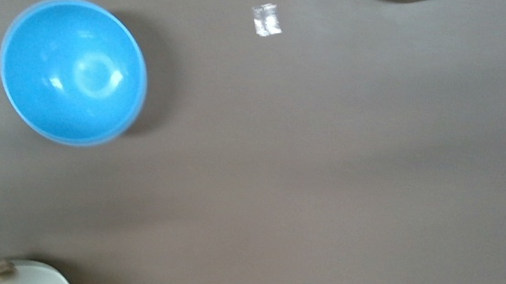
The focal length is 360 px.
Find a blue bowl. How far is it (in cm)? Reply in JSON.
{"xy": [71, 62], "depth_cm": 37.4}
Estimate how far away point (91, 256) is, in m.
0.440
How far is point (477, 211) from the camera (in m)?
0.448
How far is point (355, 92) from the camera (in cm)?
40.6
